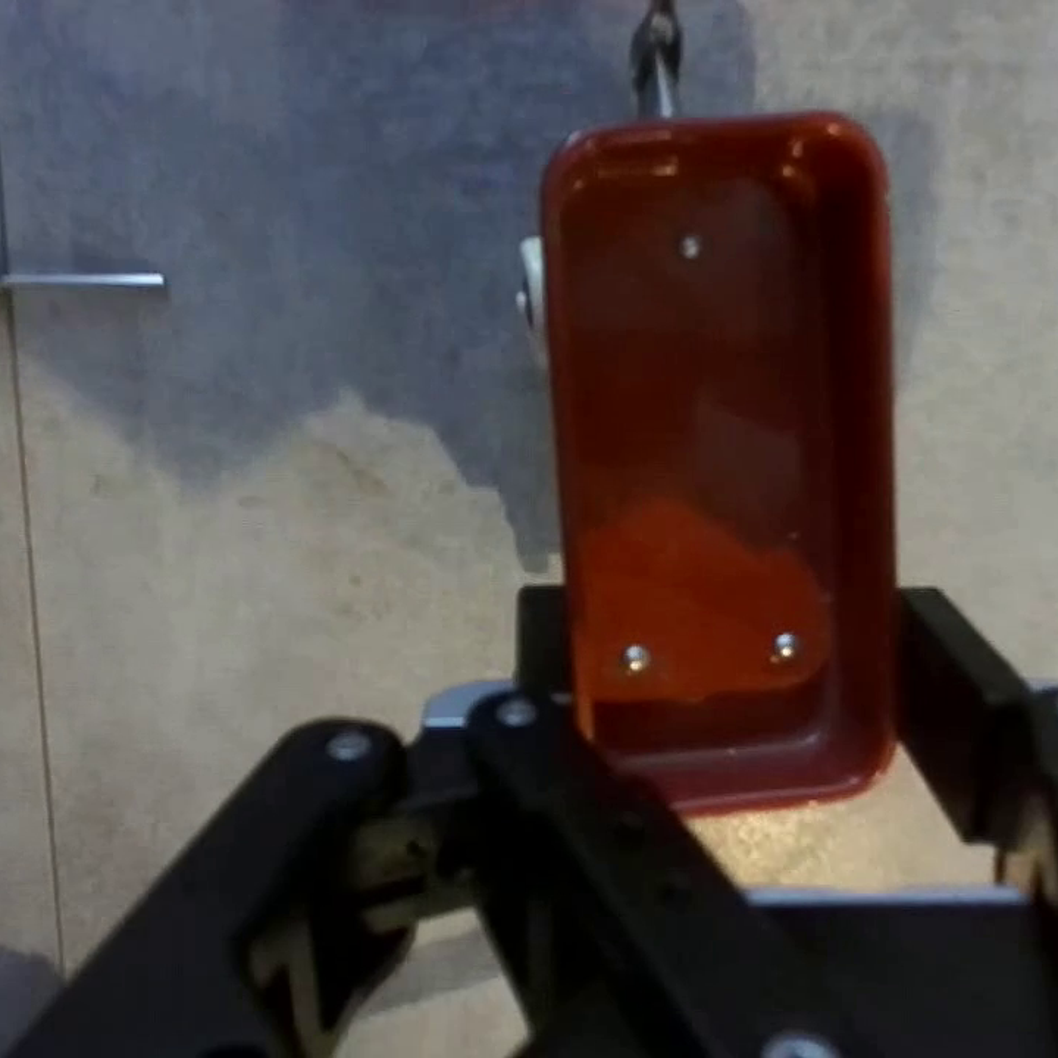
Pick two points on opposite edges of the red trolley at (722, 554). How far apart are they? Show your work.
Actual size: about 10.2 cm
Endpoints: (711, 119), (730, 811)
Size in the image = sqrt((730 - 711)^2 + (811 - 119)^2) = 692 px
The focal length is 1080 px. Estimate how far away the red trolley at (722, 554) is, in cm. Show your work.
Depth = focal length * actual size / size in the image = 1080 * 10.2 / 692 = 15.9 cm
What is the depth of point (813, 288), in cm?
15.8
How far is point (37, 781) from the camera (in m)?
0.227
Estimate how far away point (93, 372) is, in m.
0.207
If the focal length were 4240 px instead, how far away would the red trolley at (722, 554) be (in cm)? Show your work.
Depth = focal length * actual size / size in the image = 4240 * 10.2 / 692 = 62.5 cm
